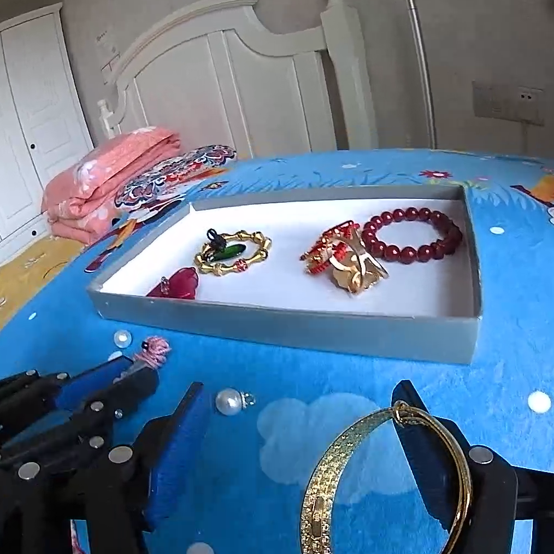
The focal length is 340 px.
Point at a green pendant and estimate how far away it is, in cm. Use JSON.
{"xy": [231, 250], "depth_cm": 28.5}
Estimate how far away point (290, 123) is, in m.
0.889
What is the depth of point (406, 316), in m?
0.147
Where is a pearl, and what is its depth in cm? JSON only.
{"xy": [231, 401], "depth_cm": 15.9}
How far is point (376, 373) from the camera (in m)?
0.166
